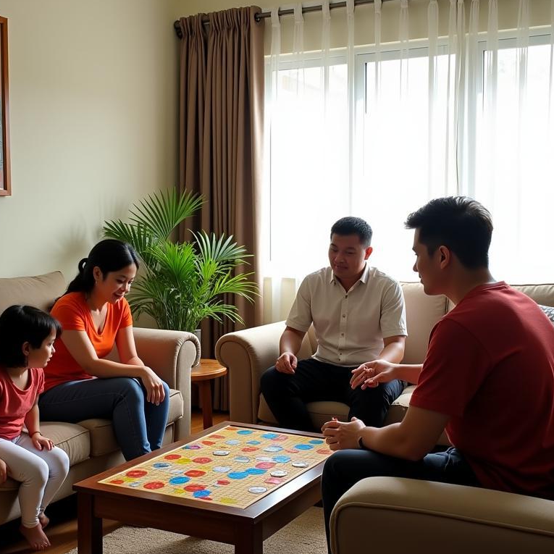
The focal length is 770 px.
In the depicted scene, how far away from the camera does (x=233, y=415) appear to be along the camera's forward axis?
348 centimetres

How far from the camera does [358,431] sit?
1971 mm

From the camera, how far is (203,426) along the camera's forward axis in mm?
4084

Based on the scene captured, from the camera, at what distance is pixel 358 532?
63.1 inches

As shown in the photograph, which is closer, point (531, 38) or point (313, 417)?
point (313, 417)

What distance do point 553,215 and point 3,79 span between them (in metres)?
2.73

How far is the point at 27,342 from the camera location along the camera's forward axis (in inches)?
101

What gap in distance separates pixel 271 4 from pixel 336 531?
3.66m

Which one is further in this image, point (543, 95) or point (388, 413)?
point (543, 95)

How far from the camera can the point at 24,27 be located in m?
3.63

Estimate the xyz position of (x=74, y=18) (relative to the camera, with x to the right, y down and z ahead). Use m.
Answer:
(-1.06, -1.35, 3.96)

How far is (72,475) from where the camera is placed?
2.85 m

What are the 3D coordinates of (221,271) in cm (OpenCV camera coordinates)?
(-31, -3, 437)

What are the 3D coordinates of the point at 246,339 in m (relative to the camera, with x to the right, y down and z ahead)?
(-0.14, 0.28, 3.42)

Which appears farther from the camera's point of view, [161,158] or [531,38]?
[161,158]

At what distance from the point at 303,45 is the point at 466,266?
2.97m

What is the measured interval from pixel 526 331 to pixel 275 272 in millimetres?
2922

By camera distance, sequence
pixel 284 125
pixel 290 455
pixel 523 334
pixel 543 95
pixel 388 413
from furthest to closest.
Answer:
1. pixel 284 125
2. pixel 543 95
3. pixel 388 413
4. pixel 290 455
5. pixel 523 334

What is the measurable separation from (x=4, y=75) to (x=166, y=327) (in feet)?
5.08

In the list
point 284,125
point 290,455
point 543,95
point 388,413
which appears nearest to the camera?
point 290,455

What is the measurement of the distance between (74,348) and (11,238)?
88cm

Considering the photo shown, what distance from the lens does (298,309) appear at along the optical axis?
11.7ft

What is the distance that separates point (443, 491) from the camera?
1617mm
